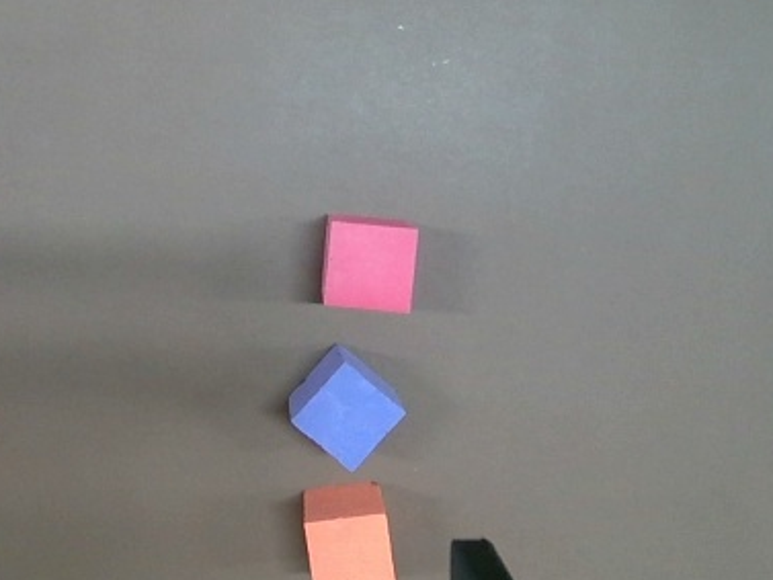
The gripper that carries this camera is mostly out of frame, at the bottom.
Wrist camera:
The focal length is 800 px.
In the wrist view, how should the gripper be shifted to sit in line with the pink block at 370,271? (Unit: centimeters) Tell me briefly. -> 8.1 cm right and 1.0 cm up should do it.
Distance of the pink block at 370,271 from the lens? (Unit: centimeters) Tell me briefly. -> Estimated at 54.0 cm.
